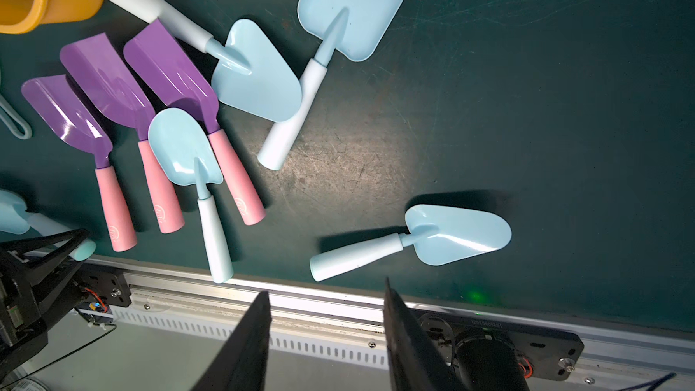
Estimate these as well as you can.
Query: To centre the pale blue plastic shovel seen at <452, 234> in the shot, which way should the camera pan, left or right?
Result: Right
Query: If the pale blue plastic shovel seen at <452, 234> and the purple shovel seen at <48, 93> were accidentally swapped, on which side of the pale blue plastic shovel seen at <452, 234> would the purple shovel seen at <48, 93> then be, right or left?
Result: Right
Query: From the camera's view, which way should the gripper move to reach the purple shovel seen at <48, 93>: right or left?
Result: Left
